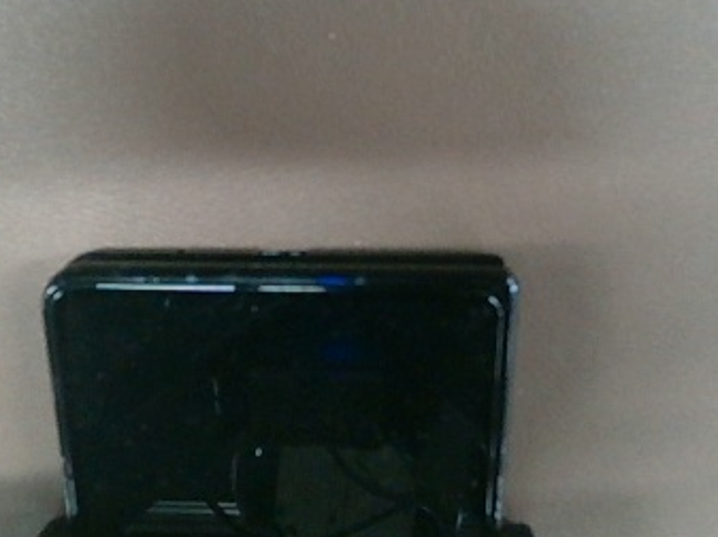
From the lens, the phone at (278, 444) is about 13 centimetres away.
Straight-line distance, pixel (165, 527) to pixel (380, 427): 4 centimetres.
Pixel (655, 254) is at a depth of 13 centimetres.
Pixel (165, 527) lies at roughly 14 centimetres from the camera.
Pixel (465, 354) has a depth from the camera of 13 centimetres.
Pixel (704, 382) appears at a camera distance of 14 centimetres.
